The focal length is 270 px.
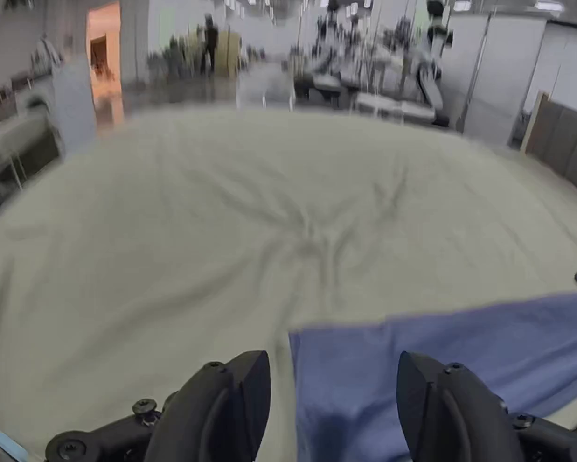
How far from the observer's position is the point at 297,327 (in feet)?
0.753

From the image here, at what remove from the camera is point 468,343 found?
20.1 centimetres

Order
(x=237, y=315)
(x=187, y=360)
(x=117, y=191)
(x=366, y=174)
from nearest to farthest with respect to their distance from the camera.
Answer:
(x=187, y=360) < (x=237, y=315) < (x=117, y=191) < (x=366, y=174)

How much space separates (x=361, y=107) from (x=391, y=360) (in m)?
1.654

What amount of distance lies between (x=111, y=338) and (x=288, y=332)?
172 mm

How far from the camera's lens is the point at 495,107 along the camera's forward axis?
2.262 metres

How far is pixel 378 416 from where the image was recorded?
159mm

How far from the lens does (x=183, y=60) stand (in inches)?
206.11

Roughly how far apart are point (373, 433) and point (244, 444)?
12.8 cm

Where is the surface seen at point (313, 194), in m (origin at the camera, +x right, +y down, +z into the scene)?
(0.040, -0.058, 0.421)

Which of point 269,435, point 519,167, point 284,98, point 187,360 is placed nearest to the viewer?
point 269,435

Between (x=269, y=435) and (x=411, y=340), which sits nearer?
(x=269, y=435)

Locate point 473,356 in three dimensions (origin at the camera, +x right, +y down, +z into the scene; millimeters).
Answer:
(171, 120, 189)

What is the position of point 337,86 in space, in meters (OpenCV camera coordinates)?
(0.649, -2.117, 3.448)

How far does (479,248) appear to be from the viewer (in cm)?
32.5

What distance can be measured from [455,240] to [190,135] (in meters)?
0.679

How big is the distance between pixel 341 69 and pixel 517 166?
4.810m

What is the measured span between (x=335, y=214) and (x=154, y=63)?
7297 mm

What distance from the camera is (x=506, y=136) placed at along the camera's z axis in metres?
2.142

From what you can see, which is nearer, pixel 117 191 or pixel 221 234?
pixel 221 234

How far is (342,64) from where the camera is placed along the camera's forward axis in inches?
176.14

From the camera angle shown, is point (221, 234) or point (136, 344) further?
point (221, 234)

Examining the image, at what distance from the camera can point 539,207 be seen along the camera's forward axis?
474 millimetres
